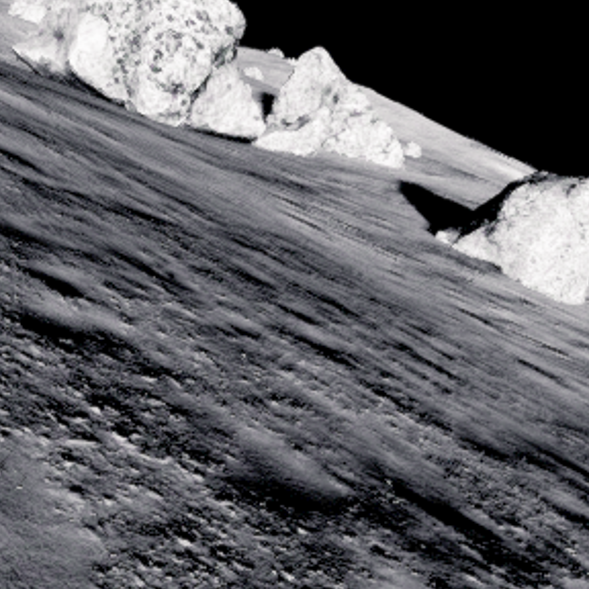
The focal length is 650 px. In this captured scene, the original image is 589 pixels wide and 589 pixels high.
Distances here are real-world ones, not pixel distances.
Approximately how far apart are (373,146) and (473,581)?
44.5 meters

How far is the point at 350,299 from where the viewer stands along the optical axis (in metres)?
12.4

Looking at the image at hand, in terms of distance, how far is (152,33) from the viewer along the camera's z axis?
97.9ft

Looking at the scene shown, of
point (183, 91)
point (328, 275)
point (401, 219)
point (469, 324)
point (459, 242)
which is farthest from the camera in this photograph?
point (183, 91)

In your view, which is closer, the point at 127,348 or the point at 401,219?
the point at 127,348

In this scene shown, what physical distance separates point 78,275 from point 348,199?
76.9 ft

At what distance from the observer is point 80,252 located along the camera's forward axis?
7.21m

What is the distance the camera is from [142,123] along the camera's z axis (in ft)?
87.2

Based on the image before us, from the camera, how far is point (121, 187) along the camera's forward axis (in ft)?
39.2

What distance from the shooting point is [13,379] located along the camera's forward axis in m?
4.14

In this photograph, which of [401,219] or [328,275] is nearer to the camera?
[328,275]

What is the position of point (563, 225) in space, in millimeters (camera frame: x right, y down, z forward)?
(9760, -2677, 25055)

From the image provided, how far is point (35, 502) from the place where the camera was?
3230 millimetres

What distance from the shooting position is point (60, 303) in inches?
223

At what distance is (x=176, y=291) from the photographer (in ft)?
25.1

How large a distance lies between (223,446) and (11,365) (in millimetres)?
1590

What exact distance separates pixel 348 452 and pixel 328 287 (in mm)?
6806

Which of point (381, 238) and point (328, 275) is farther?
point (381, 238)

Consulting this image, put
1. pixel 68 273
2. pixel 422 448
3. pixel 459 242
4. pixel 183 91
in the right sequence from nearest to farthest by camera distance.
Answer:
pixel 68 273 → pixel 422 448 → pixel 459 242 → pixel 183 91

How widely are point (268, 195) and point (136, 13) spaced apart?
597 inches

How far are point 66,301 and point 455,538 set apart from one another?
373cm

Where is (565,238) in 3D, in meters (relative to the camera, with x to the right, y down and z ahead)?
(9.88, -2.24, 25.24)

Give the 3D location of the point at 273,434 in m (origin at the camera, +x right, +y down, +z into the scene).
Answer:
(-0.20, 1.10, 5.42)
